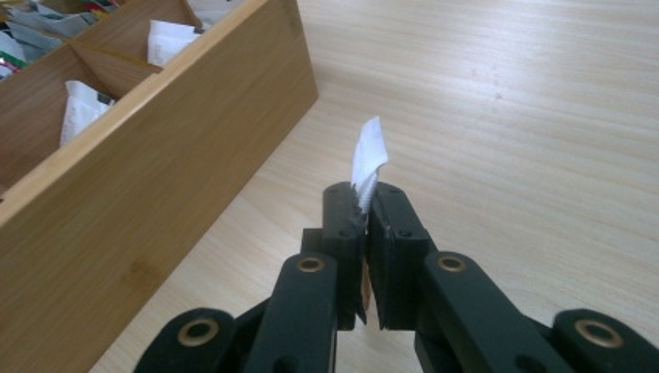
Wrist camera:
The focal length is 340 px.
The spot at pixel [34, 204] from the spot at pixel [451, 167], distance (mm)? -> 173 mm
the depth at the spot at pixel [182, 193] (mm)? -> 155 mm
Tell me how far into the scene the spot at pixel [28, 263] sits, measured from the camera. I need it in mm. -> 110 mm
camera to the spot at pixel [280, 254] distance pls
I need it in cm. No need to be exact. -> 16 cm
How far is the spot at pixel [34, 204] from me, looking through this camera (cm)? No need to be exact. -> 11 cm
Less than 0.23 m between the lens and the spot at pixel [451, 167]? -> yes
